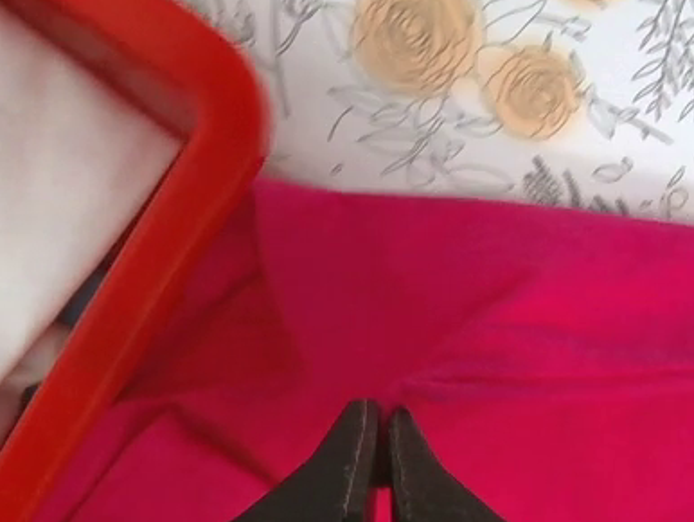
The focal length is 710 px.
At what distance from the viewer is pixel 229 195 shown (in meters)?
0.15

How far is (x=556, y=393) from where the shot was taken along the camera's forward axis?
0.733 ft

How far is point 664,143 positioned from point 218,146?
5.65 inches

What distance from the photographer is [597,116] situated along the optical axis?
8.65 inches

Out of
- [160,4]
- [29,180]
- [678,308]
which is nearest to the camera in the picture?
[160,4]

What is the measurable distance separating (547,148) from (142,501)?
0.17 metres

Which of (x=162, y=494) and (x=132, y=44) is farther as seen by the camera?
(x=162, y=494)

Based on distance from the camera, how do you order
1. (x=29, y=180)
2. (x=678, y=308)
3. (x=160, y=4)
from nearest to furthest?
(x=160, y=4) → (x=29, y=180) → (x=678, y=308)

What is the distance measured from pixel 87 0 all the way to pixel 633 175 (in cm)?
16.1

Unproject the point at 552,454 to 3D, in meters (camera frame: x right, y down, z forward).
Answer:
(0.068, 0.064, 0.225)

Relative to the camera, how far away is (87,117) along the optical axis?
20.8 cm

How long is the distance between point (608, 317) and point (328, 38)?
12.4cm

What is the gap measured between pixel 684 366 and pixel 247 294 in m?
0.14

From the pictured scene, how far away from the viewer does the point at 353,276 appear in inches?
8.85

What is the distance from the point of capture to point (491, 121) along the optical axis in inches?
8.77

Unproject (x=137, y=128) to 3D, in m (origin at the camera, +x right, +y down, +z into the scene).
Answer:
(-0.060, -0.038, 0.213)

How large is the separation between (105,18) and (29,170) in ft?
0.22

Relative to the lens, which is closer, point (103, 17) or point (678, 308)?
point (103, 17)

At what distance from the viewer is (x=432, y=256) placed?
0.731ft

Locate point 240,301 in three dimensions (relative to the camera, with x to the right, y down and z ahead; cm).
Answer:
(-3.4, 1.3, 22.9)

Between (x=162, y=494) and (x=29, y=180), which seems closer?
(x=29, y=180)

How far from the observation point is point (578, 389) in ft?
0.73

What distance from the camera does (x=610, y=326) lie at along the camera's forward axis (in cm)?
22.1
